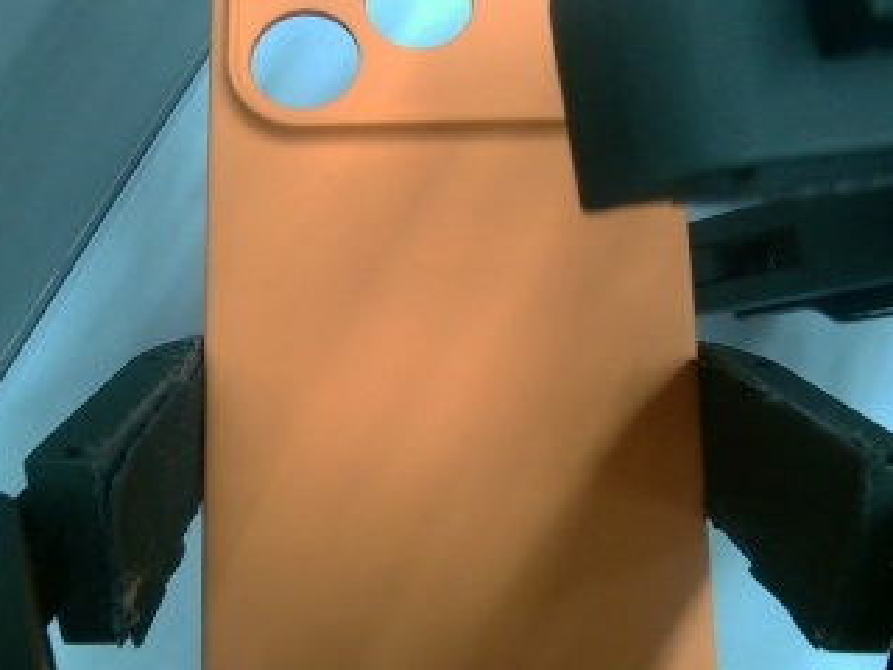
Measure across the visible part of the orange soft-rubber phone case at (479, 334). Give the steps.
Physical size ~ 6.6 cm
Edge pixels: (205, 334), (693, 334)
Size in the image = 693 - 205 = 488 px
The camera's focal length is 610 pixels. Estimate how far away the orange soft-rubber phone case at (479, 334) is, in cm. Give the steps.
Distance = focal length * physical size / size in the image = 610 * 6.6 / 488 = 8.2 cm
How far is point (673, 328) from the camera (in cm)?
8.2
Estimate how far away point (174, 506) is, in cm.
7.4
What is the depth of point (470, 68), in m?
0.09
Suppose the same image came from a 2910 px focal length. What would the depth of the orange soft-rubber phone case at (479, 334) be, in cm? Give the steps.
Distance = focal length * physical size / size in the image = 2910 * 6.6 / 488 = 39.4 cm
